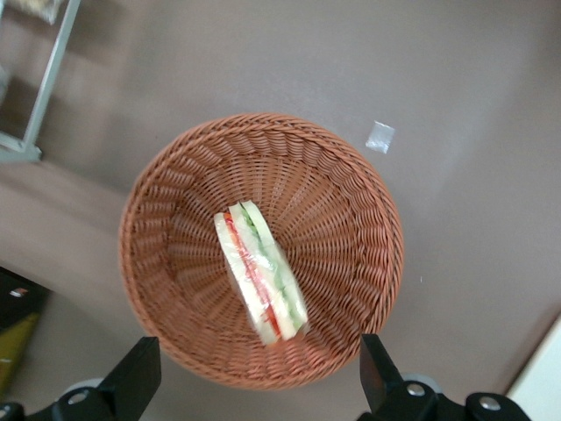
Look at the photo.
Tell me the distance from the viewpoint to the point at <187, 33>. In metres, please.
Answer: 0.369 metres
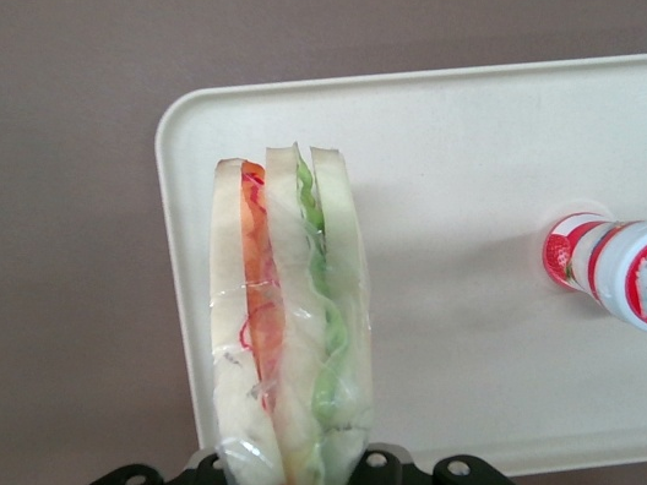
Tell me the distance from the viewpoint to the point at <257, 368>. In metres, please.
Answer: 0.107 metres
